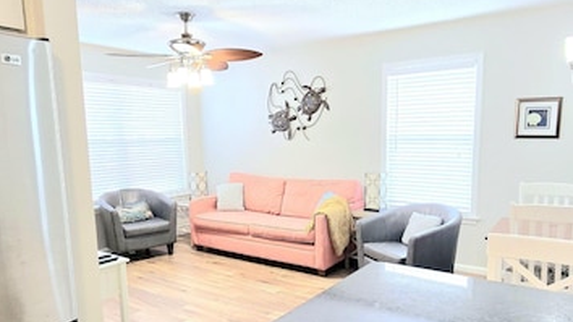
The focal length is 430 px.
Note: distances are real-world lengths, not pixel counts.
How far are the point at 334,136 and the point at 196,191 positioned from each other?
2348 millimetres

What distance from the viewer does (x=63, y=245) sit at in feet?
5.01

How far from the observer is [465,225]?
4.20 m

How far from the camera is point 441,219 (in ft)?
12.3

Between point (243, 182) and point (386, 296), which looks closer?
point (386, 296)

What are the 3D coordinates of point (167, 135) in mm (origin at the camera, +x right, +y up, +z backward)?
(-1619, 326, -6070)

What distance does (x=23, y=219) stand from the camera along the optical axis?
55.5 inches

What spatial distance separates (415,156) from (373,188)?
1.90 feet

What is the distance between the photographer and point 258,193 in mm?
5467

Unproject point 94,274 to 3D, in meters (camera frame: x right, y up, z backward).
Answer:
(-0.79, -0.47, -1.77)

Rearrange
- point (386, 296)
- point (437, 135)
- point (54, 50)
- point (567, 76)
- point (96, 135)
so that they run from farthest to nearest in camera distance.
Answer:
1. point (96, 135)
2. point (437, 135)
3. point (567, 76)
4. point (54, 50)
5. point (386, 296)

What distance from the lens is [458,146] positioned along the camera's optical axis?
168 inches

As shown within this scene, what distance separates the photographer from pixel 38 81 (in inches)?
57.9

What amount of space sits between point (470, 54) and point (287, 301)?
285 centimetres

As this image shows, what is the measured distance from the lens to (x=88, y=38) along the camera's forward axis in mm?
4868

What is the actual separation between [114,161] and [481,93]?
4272 millimetres

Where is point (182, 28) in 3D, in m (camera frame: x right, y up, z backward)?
(-1.00, 1.27, -4.40)

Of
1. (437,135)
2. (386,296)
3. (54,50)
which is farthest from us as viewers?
(437,135)

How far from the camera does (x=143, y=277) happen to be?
14.1ft

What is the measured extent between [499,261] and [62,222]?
1.61m

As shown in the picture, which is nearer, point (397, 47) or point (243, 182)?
point (397, 47)

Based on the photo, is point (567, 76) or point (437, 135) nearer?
point (567, 76)

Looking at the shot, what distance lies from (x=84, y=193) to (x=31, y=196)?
1.06 ft
